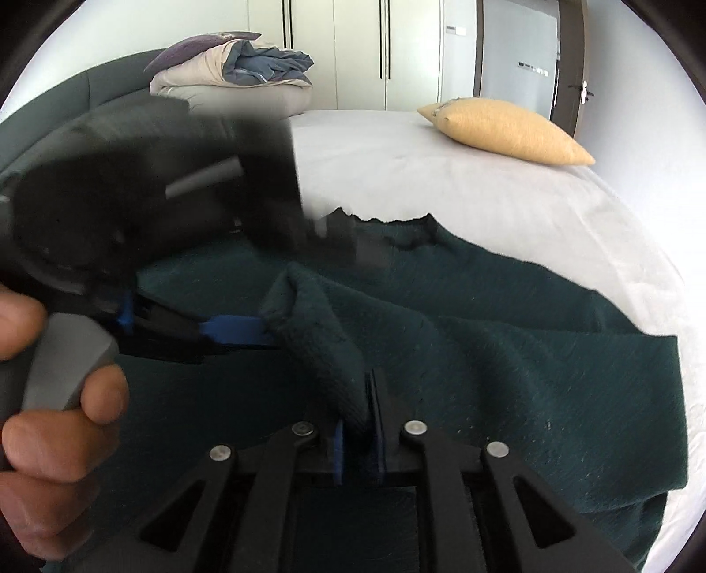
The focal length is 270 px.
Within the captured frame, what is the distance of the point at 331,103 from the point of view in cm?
167.7

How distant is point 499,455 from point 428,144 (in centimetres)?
68.7

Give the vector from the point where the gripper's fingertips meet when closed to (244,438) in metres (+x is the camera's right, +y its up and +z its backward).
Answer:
(-0.069, -0.051, -0.017)

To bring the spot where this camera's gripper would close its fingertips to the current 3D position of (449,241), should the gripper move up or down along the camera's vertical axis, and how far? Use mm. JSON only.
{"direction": "up", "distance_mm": 95}

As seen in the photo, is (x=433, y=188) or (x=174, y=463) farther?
(x=433, y=188)

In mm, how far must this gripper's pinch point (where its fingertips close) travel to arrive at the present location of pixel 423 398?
50

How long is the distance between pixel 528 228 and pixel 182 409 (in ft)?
1.380

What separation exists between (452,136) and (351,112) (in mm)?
757

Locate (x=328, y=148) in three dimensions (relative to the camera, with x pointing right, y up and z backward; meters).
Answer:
(-0.054, 0.360, -0.564)

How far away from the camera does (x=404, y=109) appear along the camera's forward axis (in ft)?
5.196

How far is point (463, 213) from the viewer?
32.2 cm

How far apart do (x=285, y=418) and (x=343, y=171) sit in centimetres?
41.9

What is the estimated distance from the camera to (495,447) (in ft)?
0.215

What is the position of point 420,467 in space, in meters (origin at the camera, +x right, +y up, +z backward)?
(0.019, -0.047, -0.064)

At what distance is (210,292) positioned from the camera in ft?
0.774

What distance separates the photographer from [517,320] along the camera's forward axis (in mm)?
190

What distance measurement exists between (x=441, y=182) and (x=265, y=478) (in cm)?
44.6

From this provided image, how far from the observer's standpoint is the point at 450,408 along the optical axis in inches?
5.63

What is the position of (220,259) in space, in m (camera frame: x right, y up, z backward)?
(-0.140, 0.044, -0.264)

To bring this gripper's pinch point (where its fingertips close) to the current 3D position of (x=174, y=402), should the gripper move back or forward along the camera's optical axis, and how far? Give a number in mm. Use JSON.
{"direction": "forward", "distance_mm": 32}

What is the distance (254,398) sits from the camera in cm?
16.6

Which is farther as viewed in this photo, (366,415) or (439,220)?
(439,220)

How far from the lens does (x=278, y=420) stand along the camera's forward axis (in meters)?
0.155

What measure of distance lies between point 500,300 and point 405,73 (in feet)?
6.578

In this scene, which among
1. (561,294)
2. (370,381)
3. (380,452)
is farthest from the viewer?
(561,294)

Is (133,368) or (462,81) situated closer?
(133,368)

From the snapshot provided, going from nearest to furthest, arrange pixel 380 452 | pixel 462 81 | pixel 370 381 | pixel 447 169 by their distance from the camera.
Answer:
pixel 380 452
pixel 370 381
pixel 447 169
pixel 462 81
